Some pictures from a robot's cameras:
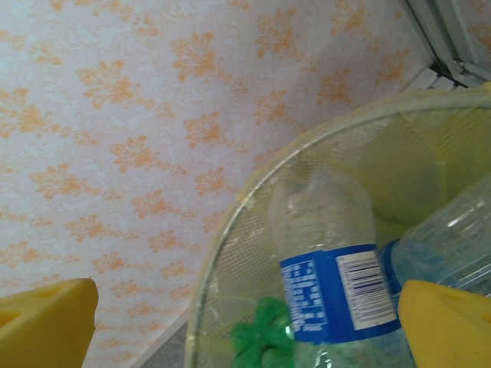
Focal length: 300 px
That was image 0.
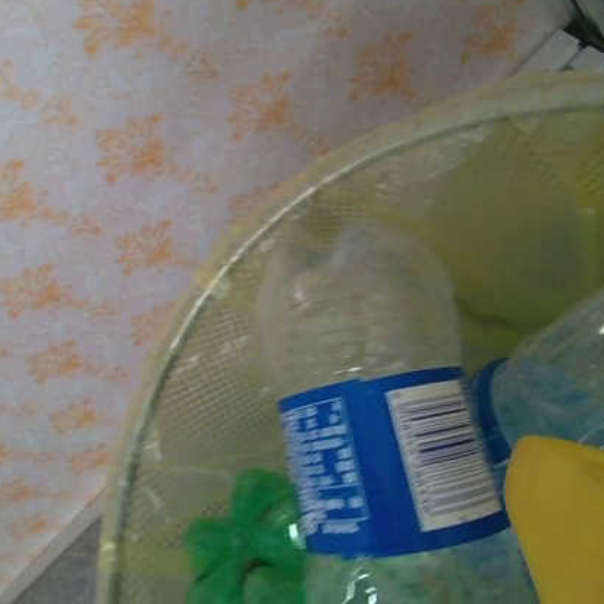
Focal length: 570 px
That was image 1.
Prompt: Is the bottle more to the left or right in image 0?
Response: Right.

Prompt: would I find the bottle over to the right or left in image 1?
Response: Right.

